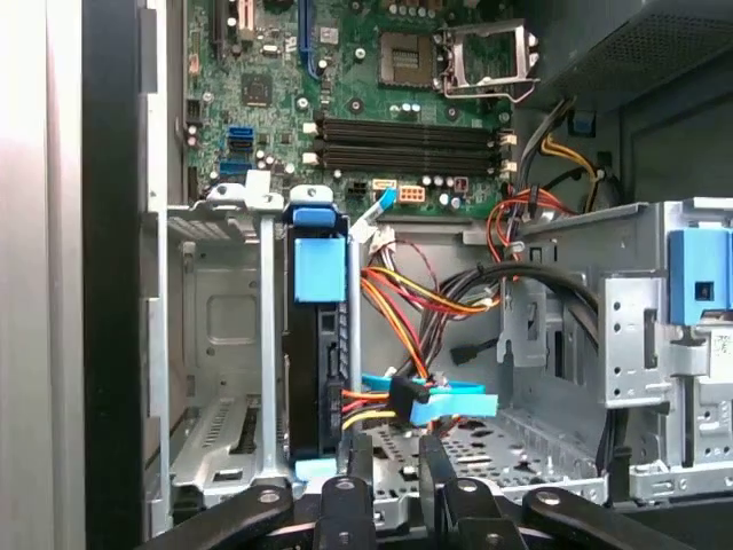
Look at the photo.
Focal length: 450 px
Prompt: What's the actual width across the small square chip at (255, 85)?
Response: Maybe 2.1 cm.

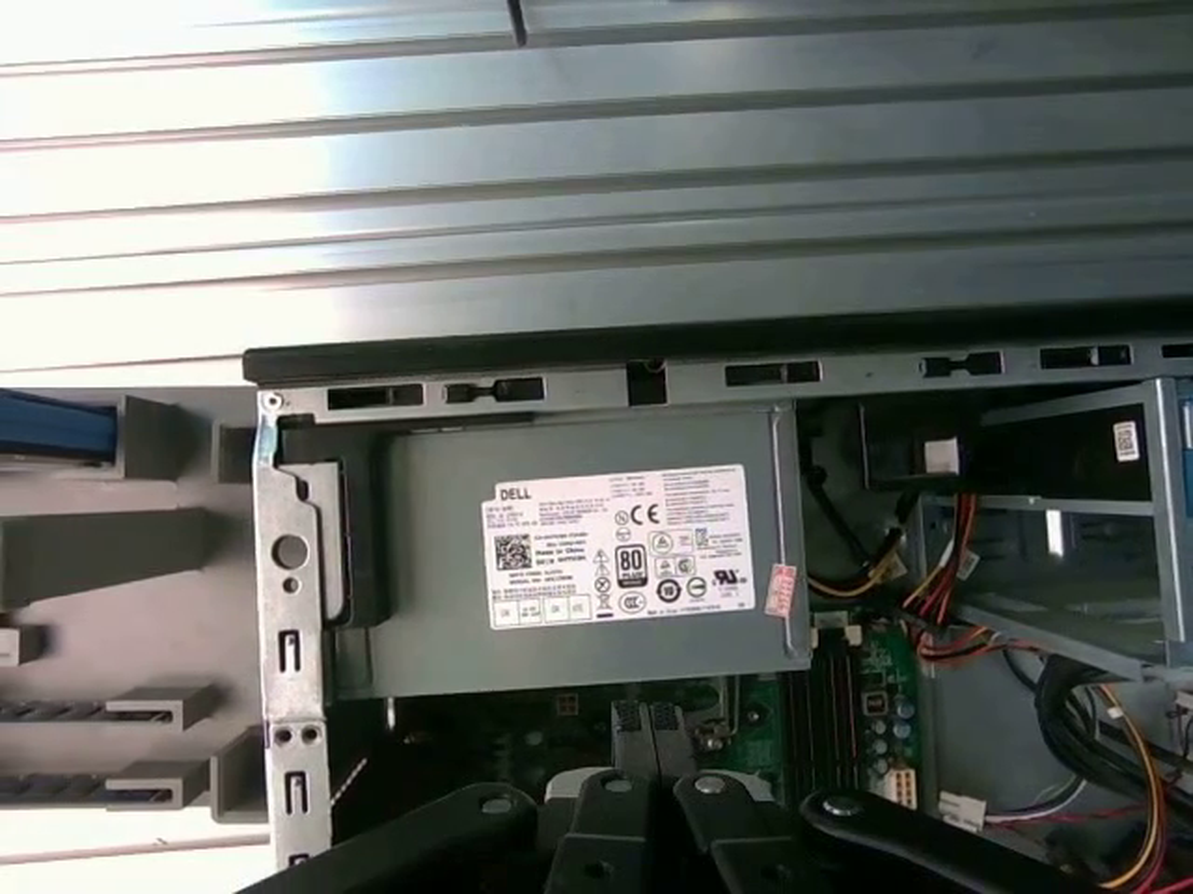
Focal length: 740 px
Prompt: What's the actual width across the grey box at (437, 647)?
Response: Maybe 7.6 cm.

